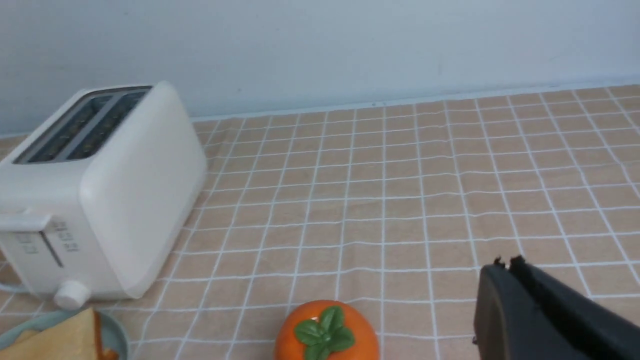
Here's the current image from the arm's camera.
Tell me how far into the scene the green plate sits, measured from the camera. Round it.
About 18 inches.
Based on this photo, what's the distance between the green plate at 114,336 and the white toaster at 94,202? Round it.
Estimated: 6 inches.
